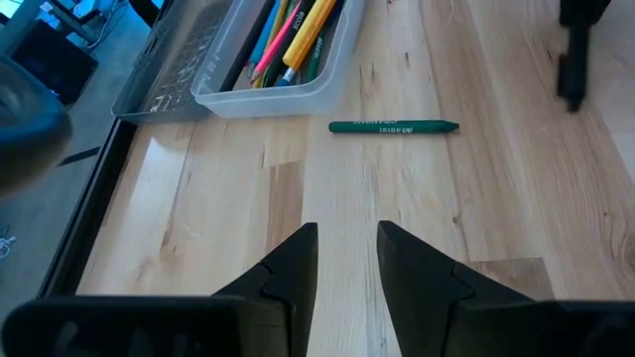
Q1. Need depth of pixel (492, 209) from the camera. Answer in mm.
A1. 170 millimetres

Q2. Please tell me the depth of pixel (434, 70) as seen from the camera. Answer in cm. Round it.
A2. 23 centimetres

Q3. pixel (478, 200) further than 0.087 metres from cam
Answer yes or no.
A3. yes

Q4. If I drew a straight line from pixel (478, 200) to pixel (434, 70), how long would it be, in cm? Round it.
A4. 10 centimetres

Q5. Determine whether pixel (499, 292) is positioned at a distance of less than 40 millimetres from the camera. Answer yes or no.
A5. no

